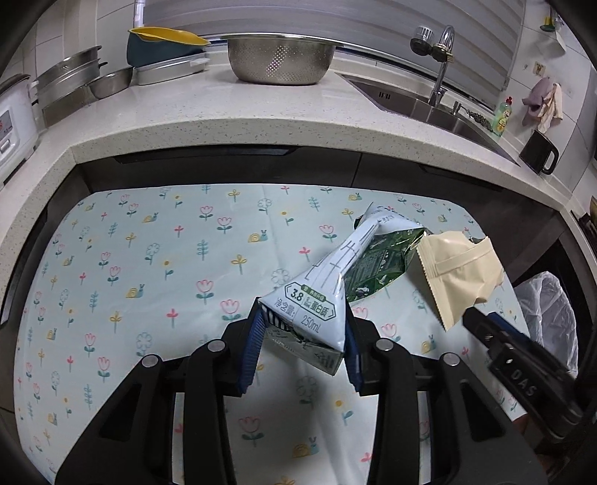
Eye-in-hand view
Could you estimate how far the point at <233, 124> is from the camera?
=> 0.261 m
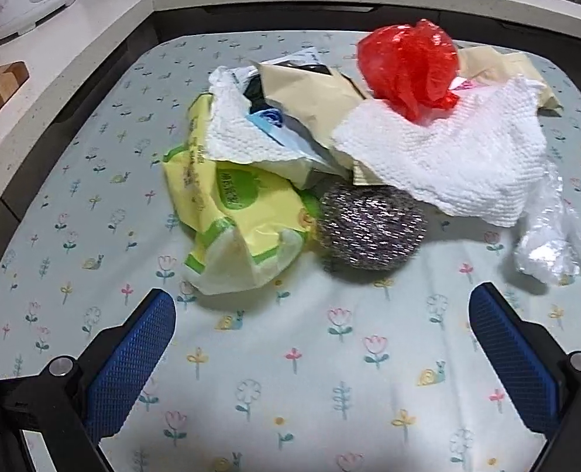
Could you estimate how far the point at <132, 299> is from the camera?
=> 0.254 m
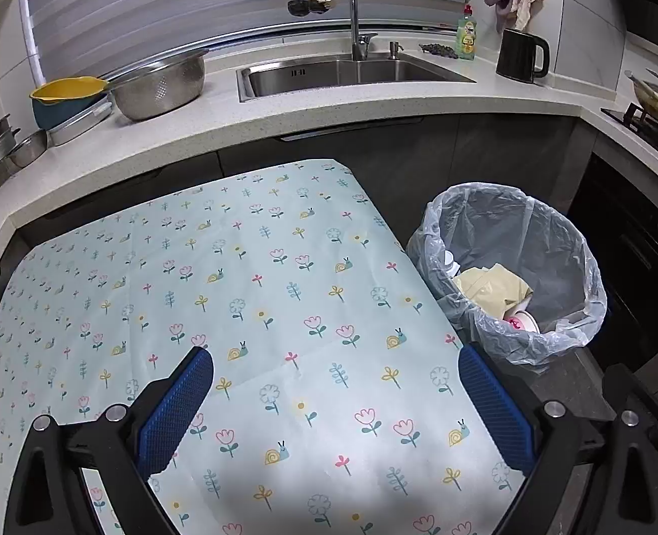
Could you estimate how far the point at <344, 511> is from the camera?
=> 0.165 m
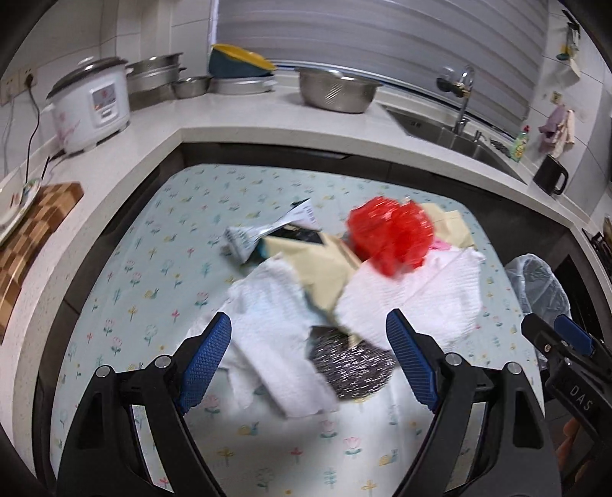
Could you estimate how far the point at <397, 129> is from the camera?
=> 0.561 m
